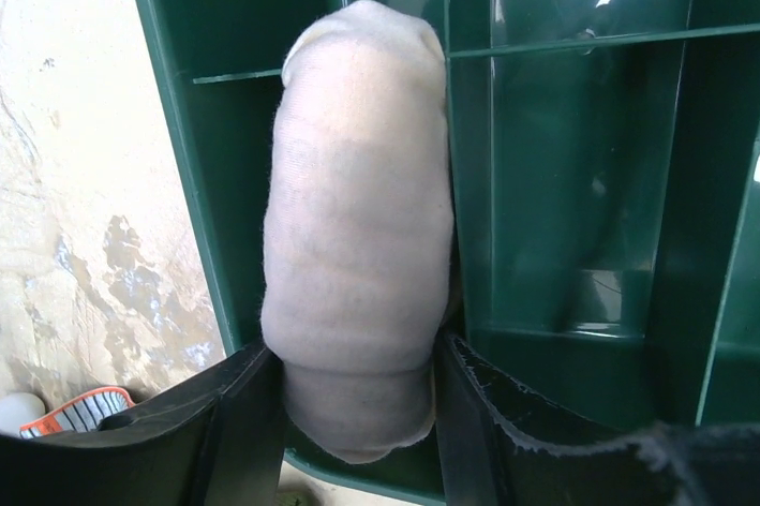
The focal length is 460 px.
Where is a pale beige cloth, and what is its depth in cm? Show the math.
Location: (358, 213)
Opposite edges: (265, 225), (450, 238)
Size in the image = sqrt((450 - 265)^2 + (238 - 225)^2) = 185 px
Actual size: about 4.4 cm
Depth = focal length * actual size / size in the image = 460 * 4.4 / 185 = 10.9 cm
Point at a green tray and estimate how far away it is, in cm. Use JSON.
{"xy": [642, 99], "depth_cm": 14.8}
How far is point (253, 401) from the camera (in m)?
0.095
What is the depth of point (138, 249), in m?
0.253
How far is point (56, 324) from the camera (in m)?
0.307
